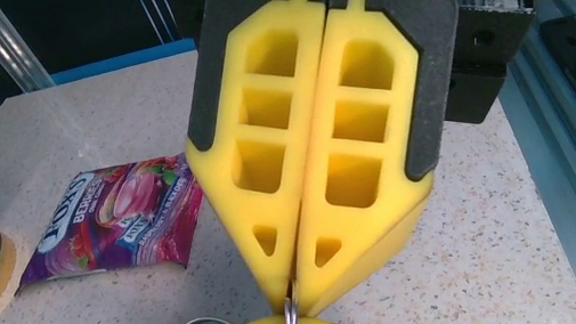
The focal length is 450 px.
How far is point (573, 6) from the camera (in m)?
0.432
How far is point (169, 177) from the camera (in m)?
0.387
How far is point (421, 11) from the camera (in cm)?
8.9
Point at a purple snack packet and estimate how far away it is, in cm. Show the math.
Pixel: (129, 215)
Endpoints: (46, 227), (199, 207)
Size in pixels = sqrt((199 - 46)^2 + (227 - 207)^2) = 154 px
Physical size ≈ 13.8 cm
Distance = focal length * physical size / size in pixels = 450 * 13.8 / 154 = 40.3 cm
